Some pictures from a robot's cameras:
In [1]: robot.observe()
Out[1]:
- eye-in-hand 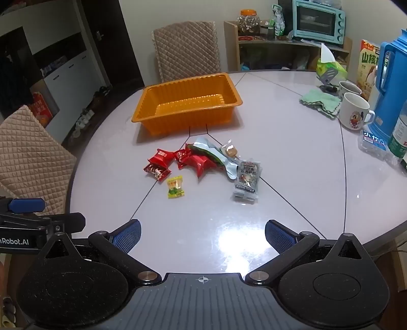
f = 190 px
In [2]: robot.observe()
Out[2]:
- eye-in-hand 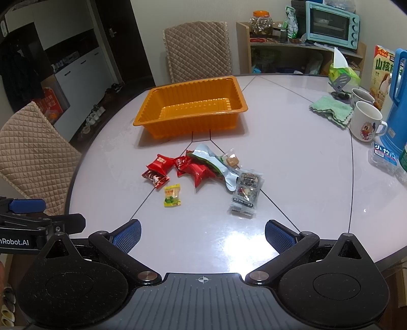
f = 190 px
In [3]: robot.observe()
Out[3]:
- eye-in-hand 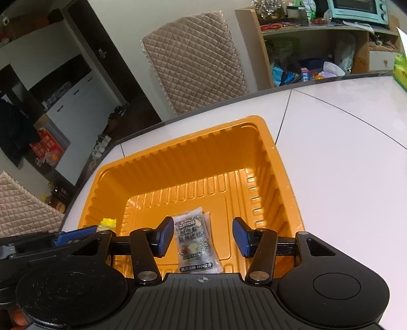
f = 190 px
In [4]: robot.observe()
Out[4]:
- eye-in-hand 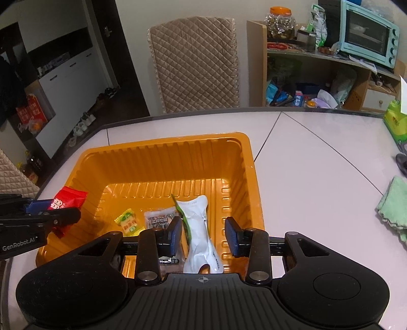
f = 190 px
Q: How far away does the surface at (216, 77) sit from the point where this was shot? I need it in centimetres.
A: 88.4 cm
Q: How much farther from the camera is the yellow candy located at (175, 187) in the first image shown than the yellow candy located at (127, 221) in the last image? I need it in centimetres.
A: 11.6 cm
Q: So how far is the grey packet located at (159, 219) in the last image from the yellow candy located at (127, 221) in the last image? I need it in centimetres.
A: 5.3 cm
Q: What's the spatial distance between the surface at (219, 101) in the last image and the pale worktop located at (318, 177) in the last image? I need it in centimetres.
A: 82.8 cm
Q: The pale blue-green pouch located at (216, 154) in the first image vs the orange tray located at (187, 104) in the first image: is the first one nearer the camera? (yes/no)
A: Yes
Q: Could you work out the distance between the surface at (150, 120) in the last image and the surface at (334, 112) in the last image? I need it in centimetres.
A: 46.4 cm
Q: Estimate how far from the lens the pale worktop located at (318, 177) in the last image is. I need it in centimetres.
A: 26.8 cm
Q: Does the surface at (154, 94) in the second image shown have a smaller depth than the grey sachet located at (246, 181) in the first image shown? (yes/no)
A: No
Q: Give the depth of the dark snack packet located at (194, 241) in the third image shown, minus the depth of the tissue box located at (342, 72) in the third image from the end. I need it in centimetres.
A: -28.5 cm
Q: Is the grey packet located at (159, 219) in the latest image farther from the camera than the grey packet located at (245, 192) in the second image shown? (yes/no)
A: No
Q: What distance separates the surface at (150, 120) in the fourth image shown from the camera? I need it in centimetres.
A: 43.5 cm
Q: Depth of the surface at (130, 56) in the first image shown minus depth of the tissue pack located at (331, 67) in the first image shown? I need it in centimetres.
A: 195.6 cm
